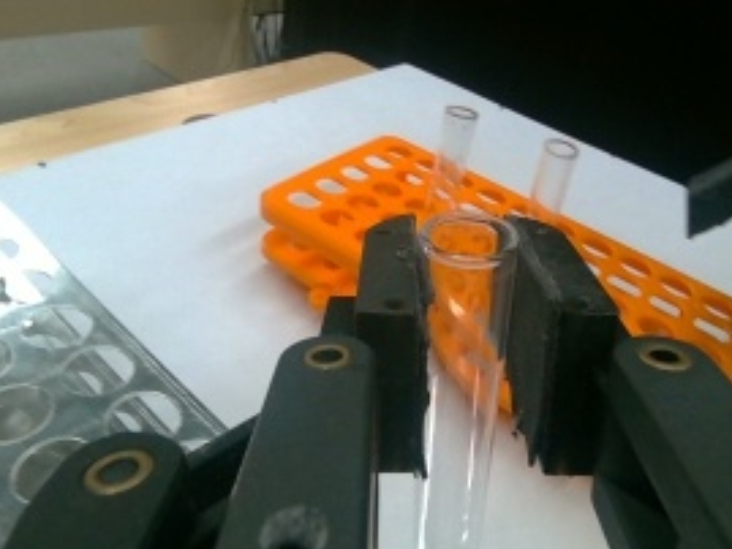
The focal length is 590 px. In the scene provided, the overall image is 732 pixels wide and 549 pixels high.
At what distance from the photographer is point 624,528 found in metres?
0.071

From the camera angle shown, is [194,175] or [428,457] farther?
[194,175]

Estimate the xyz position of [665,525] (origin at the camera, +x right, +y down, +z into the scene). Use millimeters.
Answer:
(35, 30, 68)

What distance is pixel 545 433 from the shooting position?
8.2 centimetres

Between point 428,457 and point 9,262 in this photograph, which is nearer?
point 428,457

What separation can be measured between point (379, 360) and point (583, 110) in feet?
3.859

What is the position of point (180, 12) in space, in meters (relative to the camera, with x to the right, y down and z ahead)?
(-0.514, -0.734, 1.653)

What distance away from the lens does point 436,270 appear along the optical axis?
9.1 cm

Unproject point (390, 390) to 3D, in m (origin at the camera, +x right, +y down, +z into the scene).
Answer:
(0.004, 0.016, 0.082)

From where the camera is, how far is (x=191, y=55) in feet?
6.255

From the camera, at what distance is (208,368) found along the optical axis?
0.278 meters

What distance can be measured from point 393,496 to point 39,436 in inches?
5.10

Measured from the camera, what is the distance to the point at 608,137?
1105mm

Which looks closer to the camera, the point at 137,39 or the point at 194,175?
the point at 194,175

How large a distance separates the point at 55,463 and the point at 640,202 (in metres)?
0.450

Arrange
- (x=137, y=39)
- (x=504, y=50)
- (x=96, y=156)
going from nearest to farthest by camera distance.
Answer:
(x=96, y=156)
(x=504, y=50)
(x=137, y=39)

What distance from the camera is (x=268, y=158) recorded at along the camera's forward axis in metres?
0.435

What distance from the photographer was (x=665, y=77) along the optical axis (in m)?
0.997

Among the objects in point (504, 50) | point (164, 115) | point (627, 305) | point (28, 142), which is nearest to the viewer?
point (627, 305)

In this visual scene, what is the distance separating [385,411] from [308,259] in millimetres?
237

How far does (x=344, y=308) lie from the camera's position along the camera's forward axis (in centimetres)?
9.5

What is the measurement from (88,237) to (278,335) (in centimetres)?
12.8

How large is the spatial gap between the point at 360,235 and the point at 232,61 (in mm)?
1724
